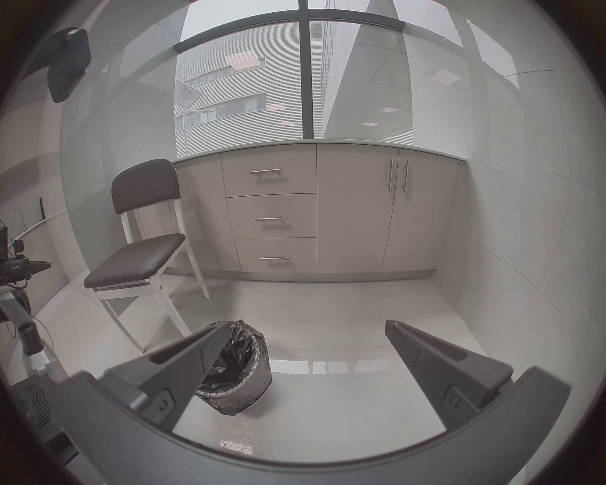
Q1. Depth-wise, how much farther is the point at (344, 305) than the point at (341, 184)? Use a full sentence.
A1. Subtracting the depth of the point at (341, 184) from that of the point at (344, 305) gives 0.129 meters.

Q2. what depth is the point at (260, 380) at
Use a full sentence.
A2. In camera coordinates, the point at (260, 380) has a depth of 0.347 meters.

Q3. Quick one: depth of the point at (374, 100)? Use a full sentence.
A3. Looking through the camera, the point at (374, 100) is about 0.863 meters away.

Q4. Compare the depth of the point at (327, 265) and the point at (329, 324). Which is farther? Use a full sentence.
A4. Looking at the point at (327, 265) and the point at (329, 324), the one further back is the point at (327, 265).

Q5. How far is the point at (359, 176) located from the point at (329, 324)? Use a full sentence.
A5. The actual distance between the point at (359, 176) and the point at (329, 324) is close to 0.703 meters.

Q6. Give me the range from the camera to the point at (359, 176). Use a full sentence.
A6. The point at (359, 176) has a depth from the camera of 0.681 meters.

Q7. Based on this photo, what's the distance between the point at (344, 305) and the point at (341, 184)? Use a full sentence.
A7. The Euclidean distance from the point at (344, 305) to the point at (341, 184) measures 0.618 meters.

